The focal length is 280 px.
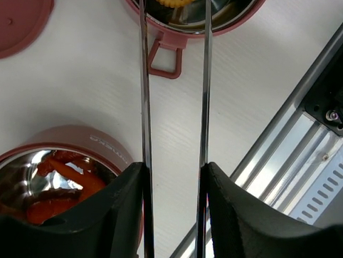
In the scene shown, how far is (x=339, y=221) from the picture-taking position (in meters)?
0.369

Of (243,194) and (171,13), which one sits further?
(171,13)

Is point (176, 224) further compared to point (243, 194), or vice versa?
point (176, 224)

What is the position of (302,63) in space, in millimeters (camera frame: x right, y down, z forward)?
(150, -75, 318)

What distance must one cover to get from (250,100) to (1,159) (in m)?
0.255

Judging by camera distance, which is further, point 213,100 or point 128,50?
point 213,100

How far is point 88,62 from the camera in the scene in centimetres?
29.3

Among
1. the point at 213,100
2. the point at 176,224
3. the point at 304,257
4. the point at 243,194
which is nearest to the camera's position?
the point at 304,257

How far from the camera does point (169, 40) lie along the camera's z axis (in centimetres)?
23.8

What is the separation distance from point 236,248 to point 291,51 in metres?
0.294

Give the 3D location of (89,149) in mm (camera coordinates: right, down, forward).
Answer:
(-66, 16, 223)

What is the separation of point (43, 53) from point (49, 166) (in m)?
0.118

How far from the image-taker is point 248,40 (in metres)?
0.306

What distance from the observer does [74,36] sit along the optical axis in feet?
0.937

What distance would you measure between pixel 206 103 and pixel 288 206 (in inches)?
6.91

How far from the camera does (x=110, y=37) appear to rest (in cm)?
29.0

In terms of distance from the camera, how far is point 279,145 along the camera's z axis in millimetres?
337

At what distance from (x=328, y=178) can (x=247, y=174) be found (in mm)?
109

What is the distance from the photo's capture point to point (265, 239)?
50 mm

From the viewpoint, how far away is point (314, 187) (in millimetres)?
354

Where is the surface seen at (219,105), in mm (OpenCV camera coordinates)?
(55, -27, 318)

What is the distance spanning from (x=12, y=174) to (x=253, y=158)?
264mm

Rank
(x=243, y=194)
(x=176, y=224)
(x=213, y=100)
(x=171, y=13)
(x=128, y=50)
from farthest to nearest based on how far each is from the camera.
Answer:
(x=176, y=224), (x=213, y=100), (x=128, y=50), (x=171, y=13), (x=243, y=194)
